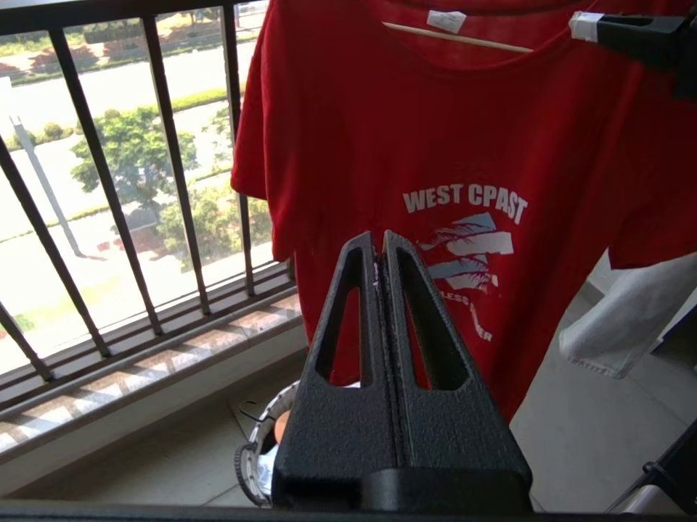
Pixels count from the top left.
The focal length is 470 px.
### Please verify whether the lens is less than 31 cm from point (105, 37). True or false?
false

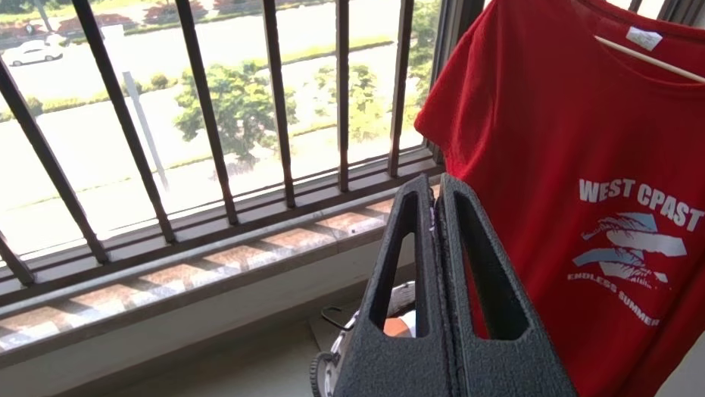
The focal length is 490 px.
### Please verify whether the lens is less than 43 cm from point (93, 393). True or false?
false

